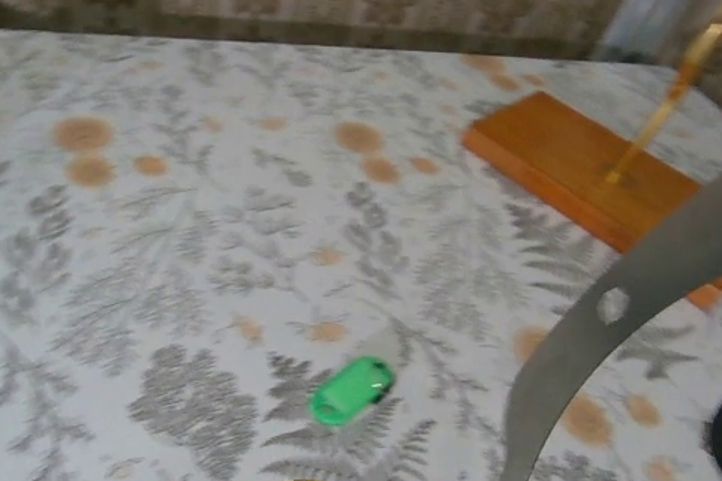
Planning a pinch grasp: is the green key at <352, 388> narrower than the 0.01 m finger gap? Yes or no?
No.
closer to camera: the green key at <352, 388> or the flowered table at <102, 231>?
The green key.
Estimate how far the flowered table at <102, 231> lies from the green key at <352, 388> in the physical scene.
About 17.1 cm.
